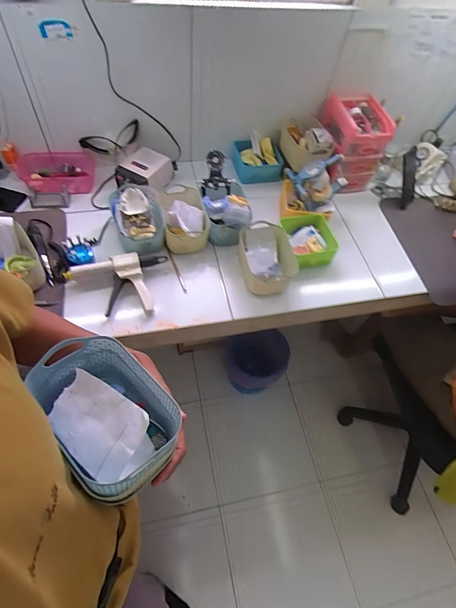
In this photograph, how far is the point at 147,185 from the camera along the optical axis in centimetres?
91.1

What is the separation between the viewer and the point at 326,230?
3.192ft

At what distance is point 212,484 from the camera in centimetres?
133.0

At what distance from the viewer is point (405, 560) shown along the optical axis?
48.80 inches

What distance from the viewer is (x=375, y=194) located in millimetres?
1122

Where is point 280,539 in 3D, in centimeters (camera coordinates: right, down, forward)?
(18.8, 85.0, 126.8)

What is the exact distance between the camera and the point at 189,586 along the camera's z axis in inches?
45.07

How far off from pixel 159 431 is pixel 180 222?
58.9 centimetres

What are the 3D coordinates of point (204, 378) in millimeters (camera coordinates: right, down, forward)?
(-103, 327, 1541)

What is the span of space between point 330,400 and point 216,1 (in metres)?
1.452

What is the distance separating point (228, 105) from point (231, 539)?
150.0cm

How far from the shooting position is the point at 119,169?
95.9 cm

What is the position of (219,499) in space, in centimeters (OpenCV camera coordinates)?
(-3.0, 72.1, 130.0)

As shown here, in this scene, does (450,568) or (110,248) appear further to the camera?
(450,568)

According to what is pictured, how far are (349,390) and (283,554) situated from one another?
2.344 ft

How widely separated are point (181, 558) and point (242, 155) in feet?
4.365

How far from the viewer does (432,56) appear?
3.241 ft

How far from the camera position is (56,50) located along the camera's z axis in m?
0.813

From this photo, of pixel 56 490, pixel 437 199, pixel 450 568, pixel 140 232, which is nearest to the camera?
pixel 56 490

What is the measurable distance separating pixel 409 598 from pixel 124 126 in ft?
5.751

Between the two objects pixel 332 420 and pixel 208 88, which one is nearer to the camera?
pixel 208 88

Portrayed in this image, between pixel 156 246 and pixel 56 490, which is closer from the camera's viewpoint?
pixel 56 490

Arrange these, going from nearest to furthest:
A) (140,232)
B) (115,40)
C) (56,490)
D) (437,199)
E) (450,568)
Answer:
(56,490) → (140,232) → (115,40) → (437,199) → (450,568)
